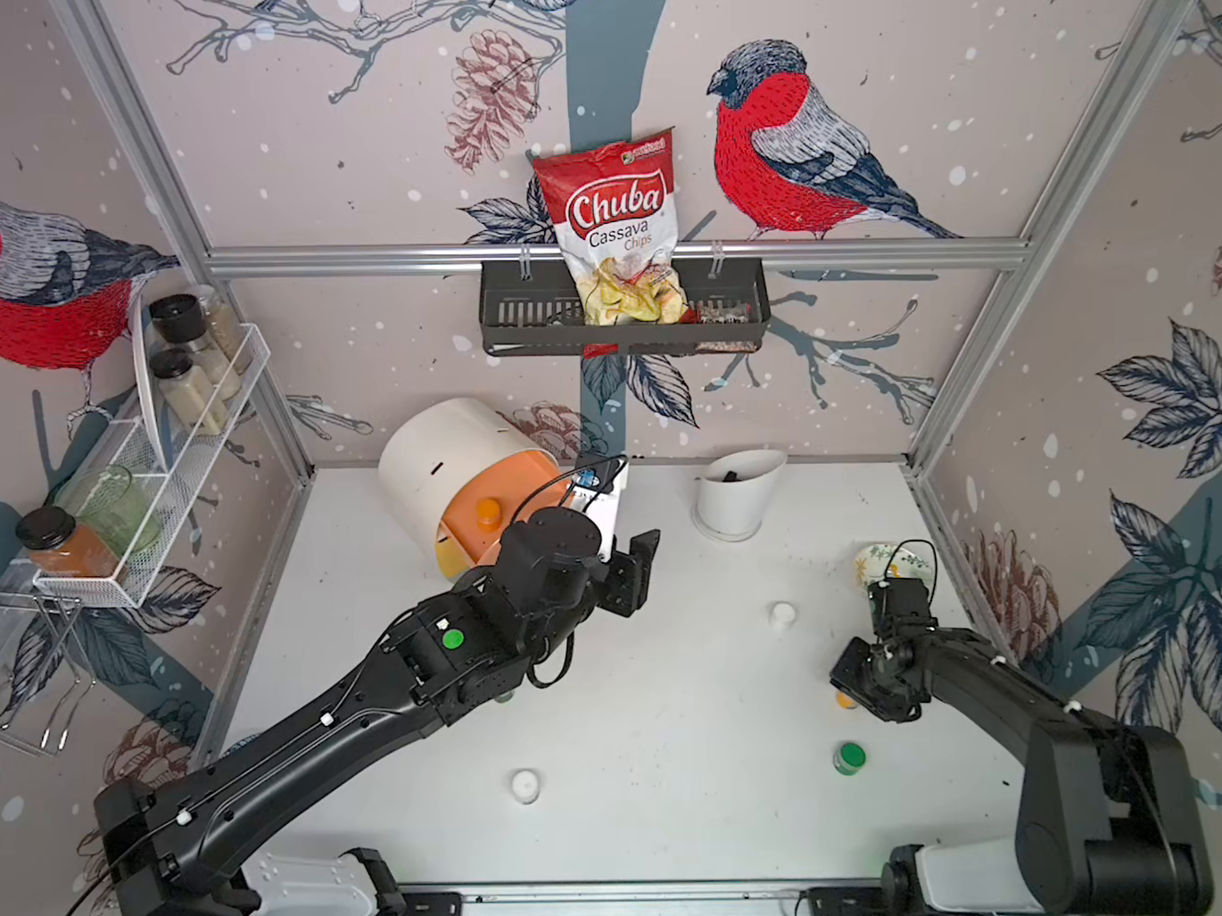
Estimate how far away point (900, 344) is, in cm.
112.0
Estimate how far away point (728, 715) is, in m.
0.927
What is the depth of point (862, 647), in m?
0.846
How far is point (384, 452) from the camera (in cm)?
94.7
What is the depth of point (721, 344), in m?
0.908
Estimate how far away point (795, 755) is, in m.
0.875
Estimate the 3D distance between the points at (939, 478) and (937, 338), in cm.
28.8
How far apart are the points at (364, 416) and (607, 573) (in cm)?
78.2
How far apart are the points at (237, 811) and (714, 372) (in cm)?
98.0
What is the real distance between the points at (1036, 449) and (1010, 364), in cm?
16.4
